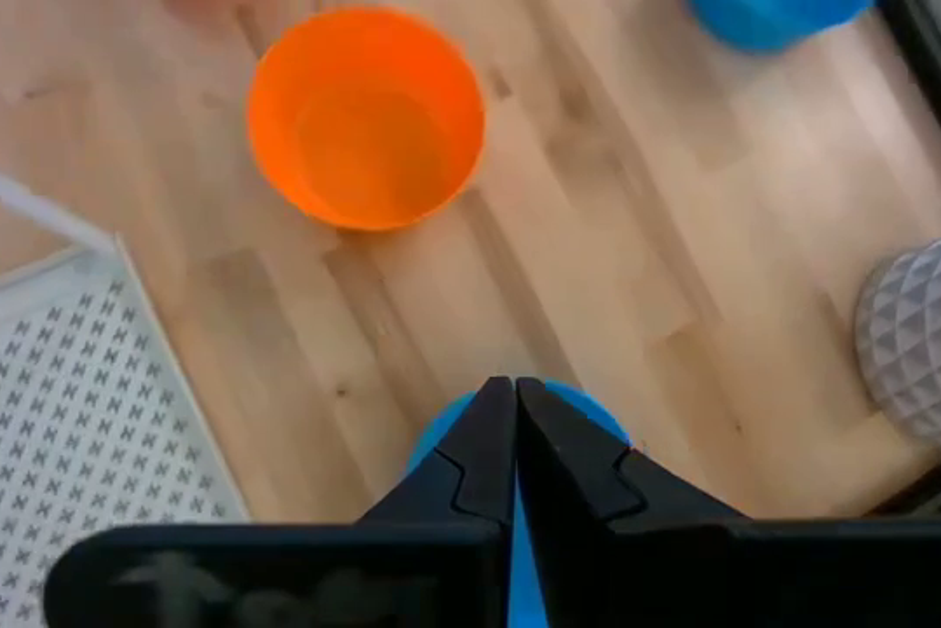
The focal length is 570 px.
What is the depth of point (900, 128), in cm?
38.7
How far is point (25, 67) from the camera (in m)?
0.307
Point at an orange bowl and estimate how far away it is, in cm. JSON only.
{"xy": [365, 105], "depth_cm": 33.0}
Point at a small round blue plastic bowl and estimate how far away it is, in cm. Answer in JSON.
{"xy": [757, 25], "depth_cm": 34.1}
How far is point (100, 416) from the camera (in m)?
0.288
